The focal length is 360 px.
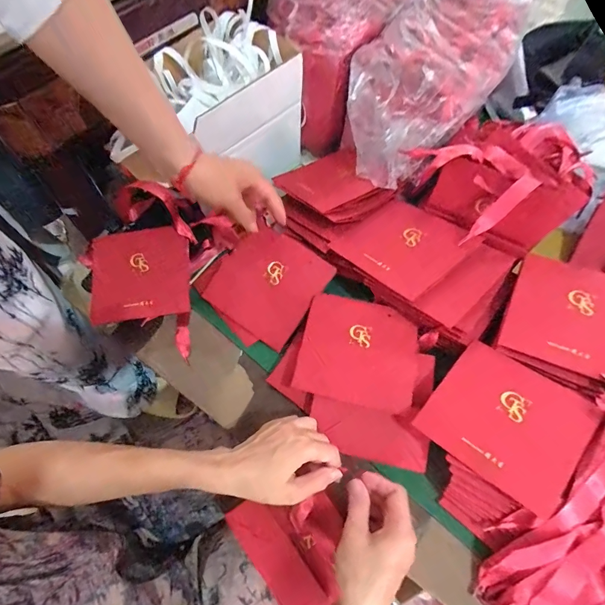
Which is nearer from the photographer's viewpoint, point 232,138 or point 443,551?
point 443,551

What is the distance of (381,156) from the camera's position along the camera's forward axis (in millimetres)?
496

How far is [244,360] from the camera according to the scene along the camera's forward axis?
0.491 metres

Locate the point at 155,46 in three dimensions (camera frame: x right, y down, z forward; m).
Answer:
(-0.203, -0.339, 0.499)

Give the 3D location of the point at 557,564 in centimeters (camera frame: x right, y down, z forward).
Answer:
(23.4, 24.8, 33.8)

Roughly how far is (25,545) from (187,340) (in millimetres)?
287

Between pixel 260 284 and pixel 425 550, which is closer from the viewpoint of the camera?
pixel 425 550

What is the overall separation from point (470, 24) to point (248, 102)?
0.316 metres

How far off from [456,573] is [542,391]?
0.213 metres

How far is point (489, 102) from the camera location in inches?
27.99

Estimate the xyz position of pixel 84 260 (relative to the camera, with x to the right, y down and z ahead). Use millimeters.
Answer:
(-364, -65, 566)

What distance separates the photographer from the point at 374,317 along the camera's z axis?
48.2 centimetres

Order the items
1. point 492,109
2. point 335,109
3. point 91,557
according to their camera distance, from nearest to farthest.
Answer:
point 91,557
point 335,109
point 492,109

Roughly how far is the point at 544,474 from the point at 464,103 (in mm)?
436

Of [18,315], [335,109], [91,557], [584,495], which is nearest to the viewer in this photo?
[91,557]

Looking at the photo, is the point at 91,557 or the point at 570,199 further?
the point at 570,199

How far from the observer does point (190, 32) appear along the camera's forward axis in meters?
0.523

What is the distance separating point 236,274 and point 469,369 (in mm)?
317

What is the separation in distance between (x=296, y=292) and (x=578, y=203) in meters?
0.348

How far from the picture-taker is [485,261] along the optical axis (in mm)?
478

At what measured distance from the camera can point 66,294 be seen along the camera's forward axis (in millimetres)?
549

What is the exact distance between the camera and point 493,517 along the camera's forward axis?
370 millimetres

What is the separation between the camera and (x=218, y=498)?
48.1 cm
